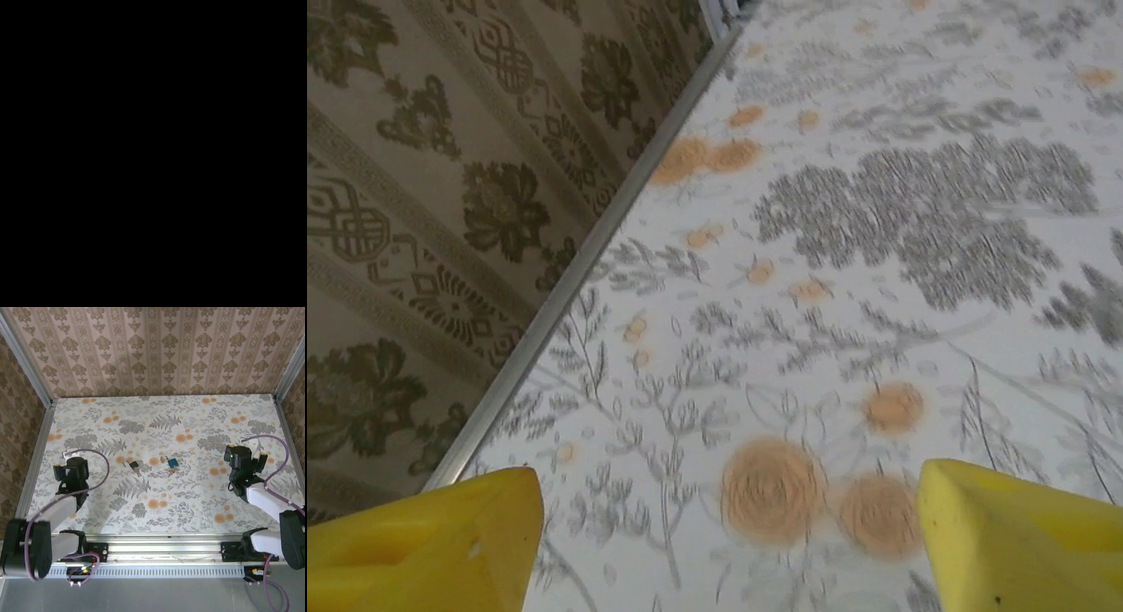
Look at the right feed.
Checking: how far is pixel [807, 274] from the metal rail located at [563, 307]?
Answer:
15.1 centimetres
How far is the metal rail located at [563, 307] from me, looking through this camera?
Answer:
30.1 centimetres
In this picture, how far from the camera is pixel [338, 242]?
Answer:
24.8 centimetres
